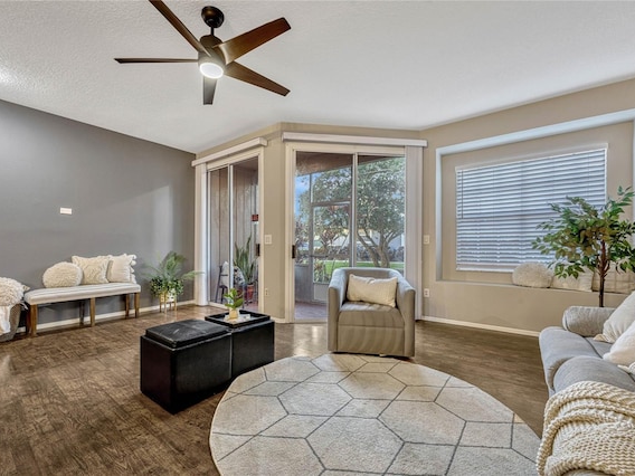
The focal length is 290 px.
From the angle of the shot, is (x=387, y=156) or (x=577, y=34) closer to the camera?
(x=577, y=34)

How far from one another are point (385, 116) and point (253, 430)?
12.4 feet

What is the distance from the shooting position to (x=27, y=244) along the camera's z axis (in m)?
3.51

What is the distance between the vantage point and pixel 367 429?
1737 mm

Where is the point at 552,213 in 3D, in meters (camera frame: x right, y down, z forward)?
(2.98, -0.31, 3.90)

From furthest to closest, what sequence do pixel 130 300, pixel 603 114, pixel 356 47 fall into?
pixel 130 300, pixel 603 114, pixel 356 47

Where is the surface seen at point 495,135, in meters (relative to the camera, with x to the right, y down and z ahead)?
(2.26, -1.31, 3.88)

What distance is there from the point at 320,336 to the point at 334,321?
28.6 inches

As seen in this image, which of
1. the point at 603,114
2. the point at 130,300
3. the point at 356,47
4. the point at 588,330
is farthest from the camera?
the point at 130,300

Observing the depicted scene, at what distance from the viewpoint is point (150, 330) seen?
208 cm

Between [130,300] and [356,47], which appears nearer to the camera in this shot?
[356,47]

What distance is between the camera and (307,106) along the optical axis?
11.9 feet

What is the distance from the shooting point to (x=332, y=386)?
226 cm

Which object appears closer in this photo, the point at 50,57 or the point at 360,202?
the point at 50,57

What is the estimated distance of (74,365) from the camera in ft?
8.28

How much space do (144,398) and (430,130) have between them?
4.57m

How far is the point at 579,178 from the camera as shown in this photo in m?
3.75

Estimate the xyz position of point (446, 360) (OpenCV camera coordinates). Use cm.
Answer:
(121, 115, 285)

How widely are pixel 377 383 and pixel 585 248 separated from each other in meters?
2.37

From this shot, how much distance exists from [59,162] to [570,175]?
6.57 meters

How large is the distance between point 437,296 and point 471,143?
2.15 m

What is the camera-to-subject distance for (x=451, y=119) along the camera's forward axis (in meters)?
4.07

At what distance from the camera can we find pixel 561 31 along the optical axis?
245 cm
